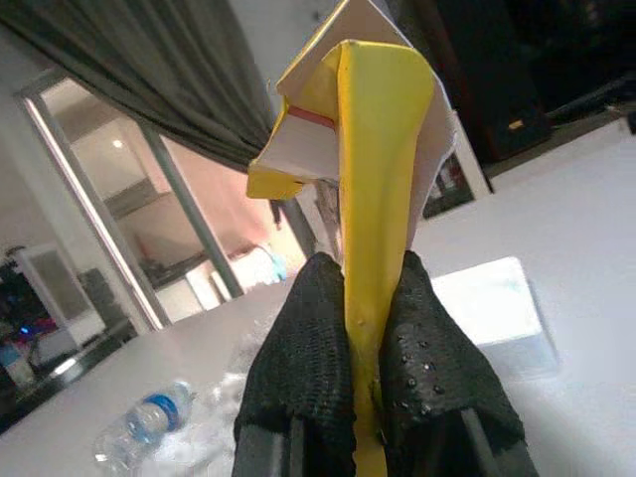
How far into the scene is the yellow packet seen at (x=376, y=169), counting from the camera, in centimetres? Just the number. 6.9
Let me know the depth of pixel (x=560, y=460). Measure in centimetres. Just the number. 20.5
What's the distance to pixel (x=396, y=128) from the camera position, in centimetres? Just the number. 7.0
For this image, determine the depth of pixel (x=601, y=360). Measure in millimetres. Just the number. 256
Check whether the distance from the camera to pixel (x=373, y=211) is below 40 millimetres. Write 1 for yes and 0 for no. 0
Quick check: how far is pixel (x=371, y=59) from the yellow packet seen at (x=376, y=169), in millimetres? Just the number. 19
